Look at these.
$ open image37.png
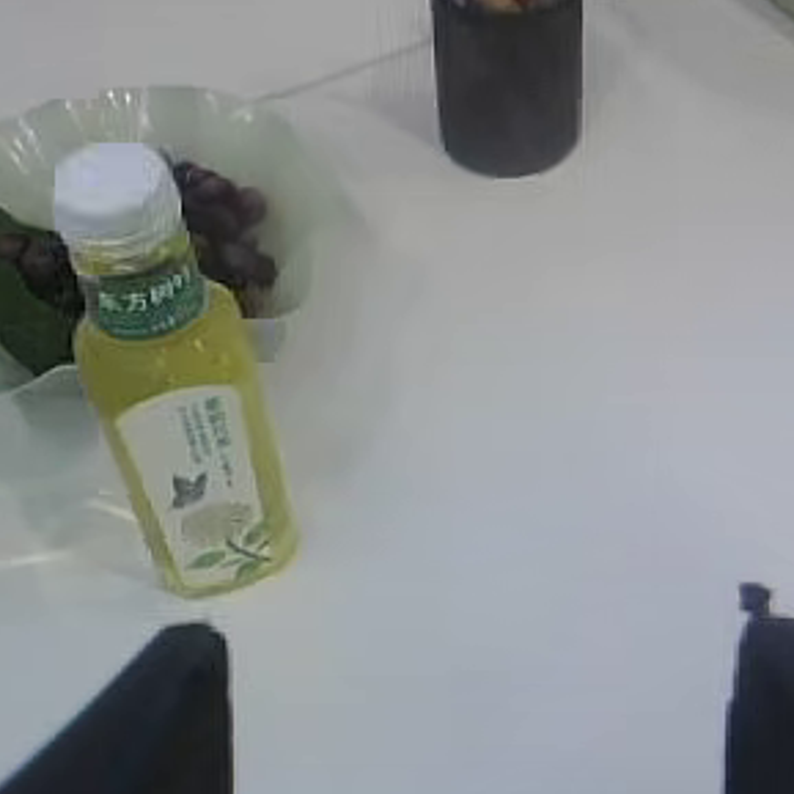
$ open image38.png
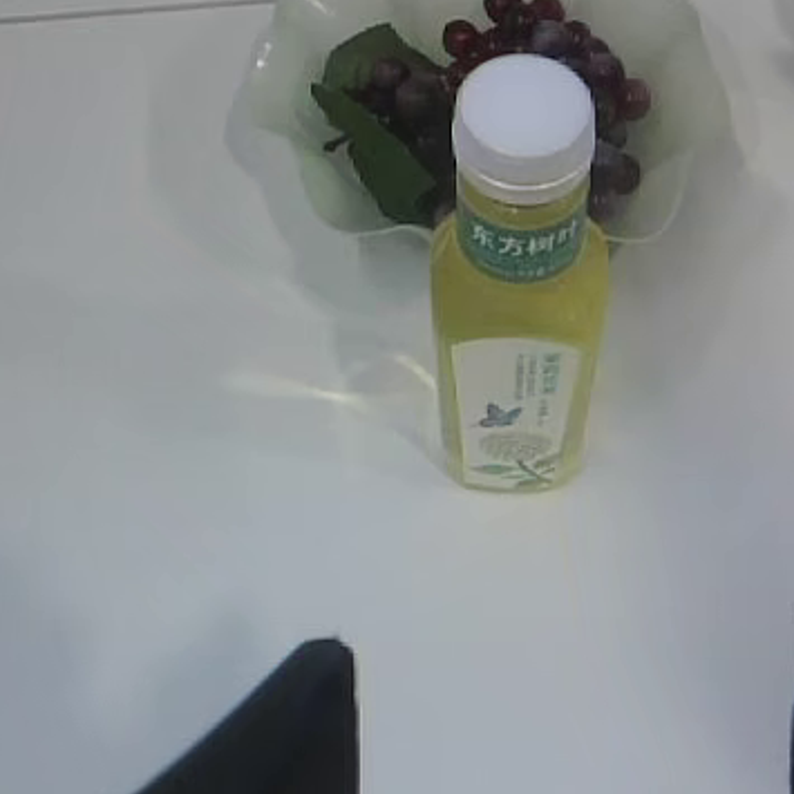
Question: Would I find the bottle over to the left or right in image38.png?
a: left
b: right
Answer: b: right

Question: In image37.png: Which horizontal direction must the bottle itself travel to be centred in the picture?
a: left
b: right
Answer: b: right

